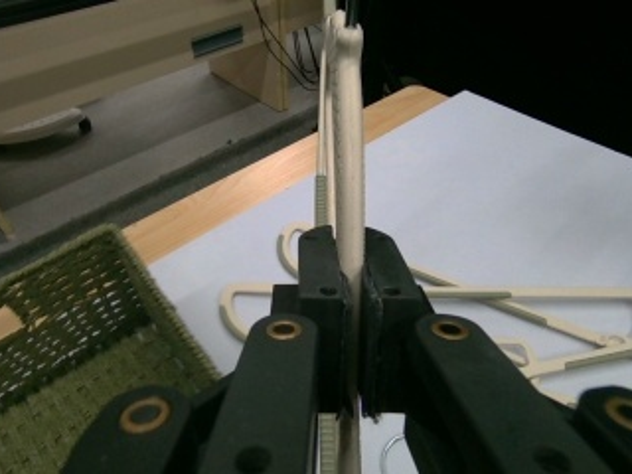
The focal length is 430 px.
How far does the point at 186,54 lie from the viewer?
4.726 feet

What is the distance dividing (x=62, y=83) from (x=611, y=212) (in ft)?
4.541

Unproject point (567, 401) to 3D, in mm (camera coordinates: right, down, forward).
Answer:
(203, 133, 352)

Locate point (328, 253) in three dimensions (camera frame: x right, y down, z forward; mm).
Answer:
(3, 4, 94)

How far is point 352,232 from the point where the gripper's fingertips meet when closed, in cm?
2.4

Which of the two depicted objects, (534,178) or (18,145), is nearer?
(534,178)

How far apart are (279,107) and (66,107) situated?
853 millimetres

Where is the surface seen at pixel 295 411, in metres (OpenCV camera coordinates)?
(-0.003, 0.022, 0.055)

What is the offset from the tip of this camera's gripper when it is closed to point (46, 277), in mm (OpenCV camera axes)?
(-205, 24, 194)

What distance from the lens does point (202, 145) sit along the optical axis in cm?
167.2

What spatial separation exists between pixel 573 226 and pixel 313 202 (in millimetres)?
302

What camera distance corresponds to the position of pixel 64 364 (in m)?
0.356

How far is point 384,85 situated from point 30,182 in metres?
1.355

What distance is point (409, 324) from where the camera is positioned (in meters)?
0.079

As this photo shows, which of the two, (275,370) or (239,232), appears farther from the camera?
(239,232)

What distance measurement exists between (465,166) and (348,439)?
54.6cm

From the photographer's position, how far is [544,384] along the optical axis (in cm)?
36.5

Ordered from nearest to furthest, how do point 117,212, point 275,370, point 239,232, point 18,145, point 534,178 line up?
point 275,370
point 239,232
point 534,178
point 117,212
point 18,145

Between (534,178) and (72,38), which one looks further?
(72,38)

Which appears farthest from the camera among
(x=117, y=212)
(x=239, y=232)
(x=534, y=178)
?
(x=117, y=212)

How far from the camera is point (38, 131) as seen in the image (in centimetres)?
157.1

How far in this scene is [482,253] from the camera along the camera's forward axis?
1.544 feet

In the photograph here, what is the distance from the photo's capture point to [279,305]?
8.6cm

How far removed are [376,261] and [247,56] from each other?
1.934 m

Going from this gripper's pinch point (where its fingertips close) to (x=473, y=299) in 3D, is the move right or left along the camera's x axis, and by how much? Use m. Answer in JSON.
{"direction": "right", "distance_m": 0.147}

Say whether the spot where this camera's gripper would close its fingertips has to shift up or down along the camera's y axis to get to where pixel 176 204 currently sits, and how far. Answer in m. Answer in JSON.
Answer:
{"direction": "up", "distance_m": 0.049}

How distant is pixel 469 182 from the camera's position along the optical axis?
558 millimetres
